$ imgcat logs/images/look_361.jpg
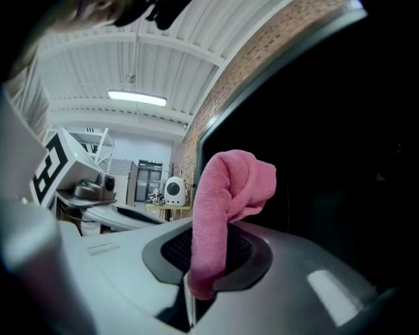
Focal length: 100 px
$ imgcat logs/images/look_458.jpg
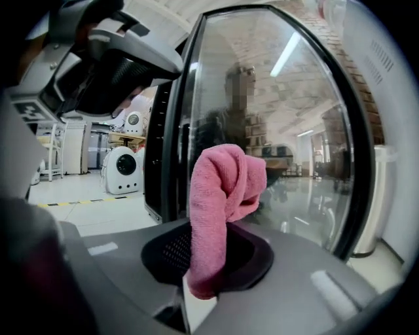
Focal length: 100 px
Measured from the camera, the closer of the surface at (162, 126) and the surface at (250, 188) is the surface at (250, 188).
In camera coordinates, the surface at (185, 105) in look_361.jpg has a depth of two hundred ten centimetres.
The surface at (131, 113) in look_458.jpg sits one hundred nineteen centimetres from the camera.
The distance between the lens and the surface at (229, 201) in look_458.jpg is eight centimetres.
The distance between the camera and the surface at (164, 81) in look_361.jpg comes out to one hundred forty-seven centimetres.
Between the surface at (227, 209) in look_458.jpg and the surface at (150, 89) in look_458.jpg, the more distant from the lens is the surface at (150, 89) in look_458.jpg.
